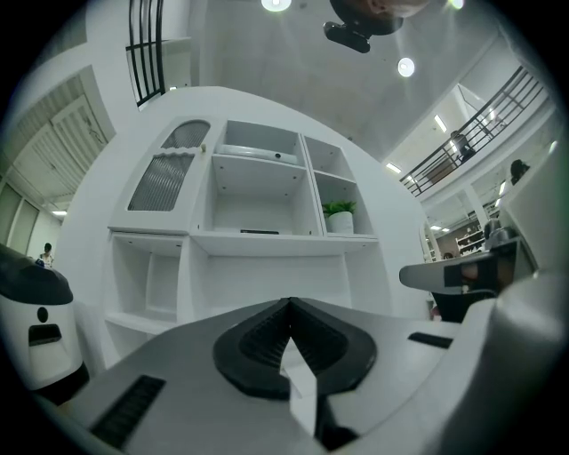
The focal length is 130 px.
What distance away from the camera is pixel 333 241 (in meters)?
0.44

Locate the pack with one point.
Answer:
(258, 232)

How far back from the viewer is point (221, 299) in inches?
18.14

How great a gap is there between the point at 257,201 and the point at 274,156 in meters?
0.25

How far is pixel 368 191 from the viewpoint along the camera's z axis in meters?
1.06

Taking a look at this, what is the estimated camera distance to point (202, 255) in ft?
1.38

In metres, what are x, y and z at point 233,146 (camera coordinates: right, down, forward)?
(-0.215, -0.334, 0.469)

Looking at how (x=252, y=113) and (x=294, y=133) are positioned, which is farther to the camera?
(x=252, y=113)

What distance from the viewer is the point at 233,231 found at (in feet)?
1.92

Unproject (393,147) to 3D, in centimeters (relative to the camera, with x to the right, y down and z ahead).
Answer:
(395.5, -302.1, 375.8)

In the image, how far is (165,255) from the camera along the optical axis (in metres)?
0.42

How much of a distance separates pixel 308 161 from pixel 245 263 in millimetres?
532

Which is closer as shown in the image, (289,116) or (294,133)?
(294,133)

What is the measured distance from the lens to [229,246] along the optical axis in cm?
41.4

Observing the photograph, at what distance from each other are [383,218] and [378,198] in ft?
0.70

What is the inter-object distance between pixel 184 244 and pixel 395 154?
6230 mm

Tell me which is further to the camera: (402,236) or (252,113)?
(252,113)

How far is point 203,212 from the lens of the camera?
0.41 metres
